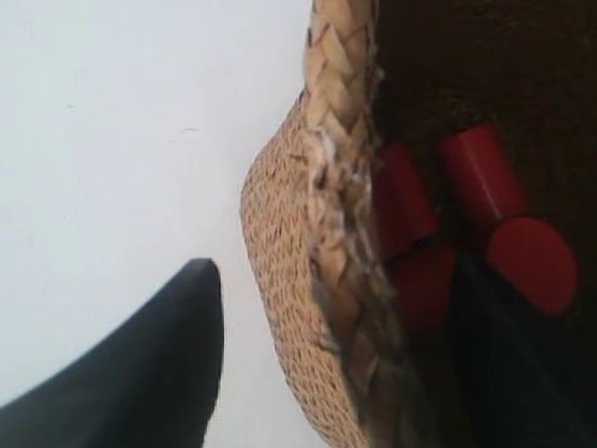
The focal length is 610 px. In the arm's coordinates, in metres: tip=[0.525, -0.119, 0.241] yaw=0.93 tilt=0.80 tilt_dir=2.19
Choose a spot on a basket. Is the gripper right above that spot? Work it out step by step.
Basket: pixel (545, 4)
Going straight down, the gripper lands at: (338, 300)
Gap right in the picture ~ 0.122 m
Gap up in the picture ~ 0.144 m
Picture right, in the arm's axes = (cos(yaw), sin(yaw)) = (cos(0.93), sin(0.93)) = (0.598, 0.802)
Picture up, in the arm's axes = (-sin(yaw), cos(yaw)) = (-0.802, 0.598)
Move = gap right * picture right + gap up * picture up = 0.122 * (0.598, 0.802) + 0.144 * (-0.802, 0.598) = (-0.043, 0.184) m
New position = tip + move = (0.525, -0.119) + (-0.043, 0.184) = (0.482, 0.065) m
Length of the move = sqrt((-0.043)**2 + 0.184**2) = 0.189 m
Lined up (within 0.02 m)? 0.189 >= 0.02, so no
